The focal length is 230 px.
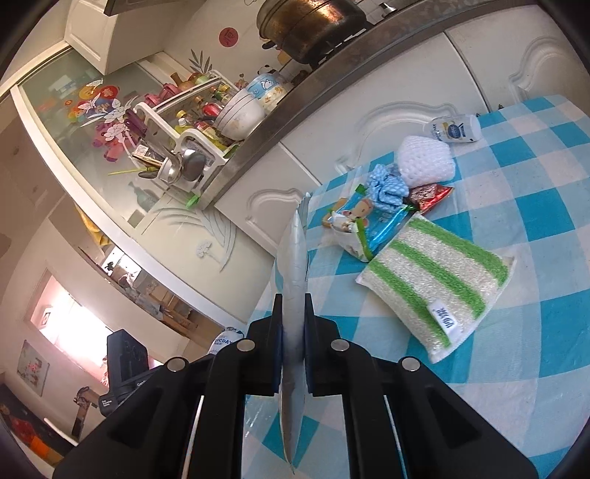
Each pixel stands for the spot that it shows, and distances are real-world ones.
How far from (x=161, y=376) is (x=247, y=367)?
0.03m

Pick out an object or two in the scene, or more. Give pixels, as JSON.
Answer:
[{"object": "flat white bag", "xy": [293, 258]}]

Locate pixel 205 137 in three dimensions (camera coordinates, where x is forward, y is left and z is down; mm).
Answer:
(528, 246, -287)

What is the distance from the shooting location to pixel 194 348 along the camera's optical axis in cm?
205.1

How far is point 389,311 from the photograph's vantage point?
0.19 metres

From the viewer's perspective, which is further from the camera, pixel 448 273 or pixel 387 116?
pixel 387 116

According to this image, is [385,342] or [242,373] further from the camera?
[385,342]

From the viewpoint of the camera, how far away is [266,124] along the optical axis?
16.32 inches

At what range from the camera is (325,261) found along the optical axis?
0.32 metres

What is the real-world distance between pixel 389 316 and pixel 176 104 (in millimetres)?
803

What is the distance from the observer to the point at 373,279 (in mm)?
204

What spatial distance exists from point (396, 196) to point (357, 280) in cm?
9.9

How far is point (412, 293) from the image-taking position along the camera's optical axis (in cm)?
15.9

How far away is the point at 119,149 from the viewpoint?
61.0cm

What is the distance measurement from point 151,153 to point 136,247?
0.997ft

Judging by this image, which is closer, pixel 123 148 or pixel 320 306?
pixel 320 306

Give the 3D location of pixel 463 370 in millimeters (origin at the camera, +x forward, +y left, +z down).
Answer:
(106, -115, 88)

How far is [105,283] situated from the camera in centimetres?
182.3
